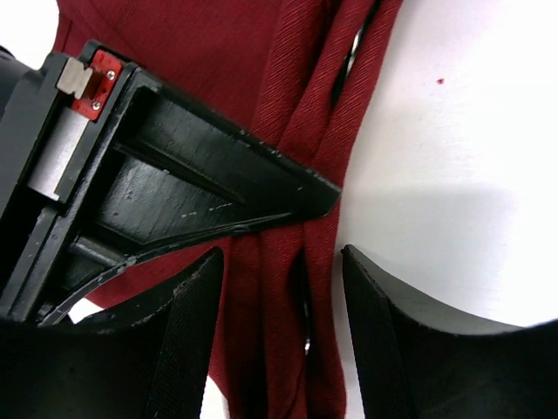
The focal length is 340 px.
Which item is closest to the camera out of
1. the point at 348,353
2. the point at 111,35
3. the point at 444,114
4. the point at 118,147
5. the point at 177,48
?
the point at 118,147

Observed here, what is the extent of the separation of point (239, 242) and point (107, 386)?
0.320 ft

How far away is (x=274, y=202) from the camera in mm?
120

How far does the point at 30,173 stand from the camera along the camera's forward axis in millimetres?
104

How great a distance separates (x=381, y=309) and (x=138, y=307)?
0.062 meters

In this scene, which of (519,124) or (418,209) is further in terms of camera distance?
(418,209)

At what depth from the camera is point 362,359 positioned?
0.368 feet

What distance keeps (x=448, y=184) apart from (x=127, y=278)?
19.7 centimetres

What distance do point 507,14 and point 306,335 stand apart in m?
0.144

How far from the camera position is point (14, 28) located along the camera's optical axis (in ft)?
1.029

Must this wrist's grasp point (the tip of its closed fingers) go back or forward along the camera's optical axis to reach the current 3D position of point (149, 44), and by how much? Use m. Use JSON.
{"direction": "forward", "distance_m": 0.059}

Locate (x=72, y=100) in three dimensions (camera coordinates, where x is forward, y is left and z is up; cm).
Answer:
(10.0, 6.2, 3.3)

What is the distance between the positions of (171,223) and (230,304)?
6.0cm

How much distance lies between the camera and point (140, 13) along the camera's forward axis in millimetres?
210

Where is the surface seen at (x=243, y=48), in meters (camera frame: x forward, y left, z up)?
(0.173, 0.020, 0.084)

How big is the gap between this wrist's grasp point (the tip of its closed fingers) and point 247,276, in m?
0.019

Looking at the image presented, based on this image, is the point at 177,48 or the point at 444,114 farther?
the point at 177,48

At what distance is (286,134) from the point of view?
13.8cm

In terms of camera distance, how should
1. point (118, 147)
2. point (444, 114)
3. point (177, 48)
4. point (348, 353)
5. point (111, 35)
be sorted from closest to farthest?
point (118, 147) < point (444, 114) < point (348, 353) < point (177, 48) < point (111, 35)

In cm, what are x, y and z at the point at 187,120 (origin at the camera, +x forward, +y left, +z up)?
(10.8, 3.0, 2.9)

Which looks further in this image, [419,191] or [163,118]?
[419,191]

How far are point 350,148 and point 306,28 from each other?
51 mm

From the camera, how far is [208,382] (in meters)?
0.209

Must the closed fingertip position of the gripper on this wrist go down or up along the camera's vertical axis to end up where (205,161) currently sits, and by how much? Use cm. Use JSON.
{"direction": "up", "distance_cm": 3.6}

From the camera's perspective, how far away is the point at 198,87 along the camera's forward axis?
190mm

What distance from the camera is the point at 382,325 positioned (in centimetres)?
8.9

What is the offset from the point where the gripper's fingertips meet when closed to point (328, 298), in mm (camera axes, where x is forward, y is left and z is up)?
(-1, -21, -18)
